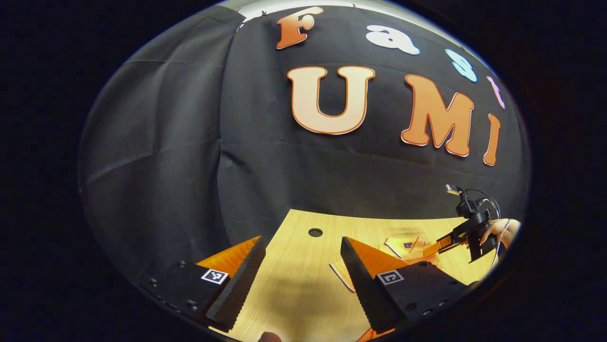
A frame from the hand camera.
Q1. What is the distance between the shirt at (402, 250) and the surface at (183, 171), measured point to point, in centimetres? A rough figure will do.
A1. 81 cm.

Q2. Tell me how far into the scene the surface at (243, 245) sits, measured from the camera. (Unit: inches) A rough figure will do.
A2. 5 in.

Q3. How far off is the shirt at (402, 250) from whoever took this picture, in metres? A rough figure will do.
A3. 0.36 m.

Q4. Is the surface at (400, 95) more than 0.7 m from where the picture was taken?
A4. No.

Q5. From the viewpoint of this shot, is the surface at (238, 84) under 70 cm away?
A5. Yes.

